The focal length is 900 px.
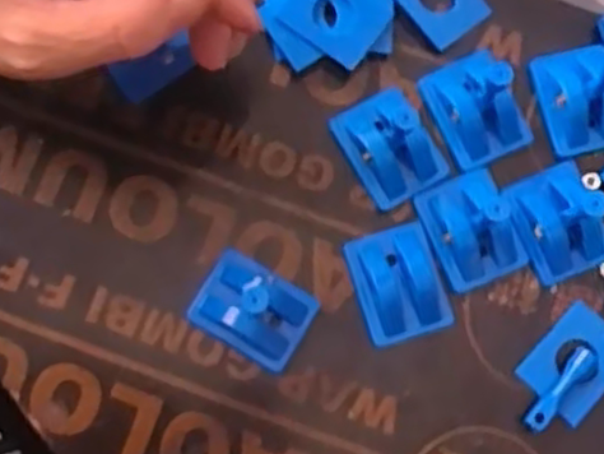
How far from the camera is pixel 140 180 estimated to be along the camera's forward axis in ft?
1.217

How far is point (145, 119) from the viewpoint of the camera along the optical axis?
0.376 meters

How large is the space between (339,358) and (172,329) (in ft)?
0.223

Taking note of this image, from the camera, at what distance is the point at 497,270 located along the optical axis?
369mm

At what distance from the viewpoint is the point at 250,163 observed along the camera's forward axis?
0.374 metres

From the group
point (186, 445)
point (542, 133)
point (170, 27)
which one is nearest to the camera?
point (170, 27)

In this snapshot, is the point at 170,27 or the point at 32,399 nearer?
the point at 170,27

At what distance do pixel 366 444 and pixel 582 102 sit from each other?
0.166 metres

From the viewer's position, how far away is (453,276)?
0.368 metres

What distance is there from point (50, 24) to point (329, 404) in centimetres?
17.9

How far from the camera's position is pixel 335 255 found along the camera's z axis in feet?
1.215

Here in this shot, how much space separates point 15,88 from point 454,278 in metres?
0.199

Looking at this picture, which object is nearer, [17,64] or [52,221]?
[17,64]

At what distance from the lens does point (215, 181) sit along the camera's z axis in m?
0.372

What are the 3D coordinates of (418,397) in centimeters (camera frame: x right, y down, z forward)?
(4.7, 6.8, 36.2)

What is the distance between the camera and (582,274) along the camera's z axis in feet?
1.219

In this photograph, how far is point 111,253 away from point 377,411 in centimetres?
12.5

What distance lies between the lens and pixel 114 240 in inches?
14.41

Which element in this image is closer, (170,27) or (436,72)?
(170,27)

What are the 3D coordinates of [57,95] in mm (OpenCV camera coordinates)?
(-102, -55, 377)

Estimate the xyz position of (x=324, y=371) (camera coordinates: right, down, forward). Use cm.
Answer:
(0.9, 5.8, 35.9)

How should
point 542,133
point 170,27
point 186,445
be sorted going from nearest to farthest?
point 170,27
point 186,445
point 542,133

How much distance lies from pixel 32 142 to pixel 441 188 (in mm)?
170
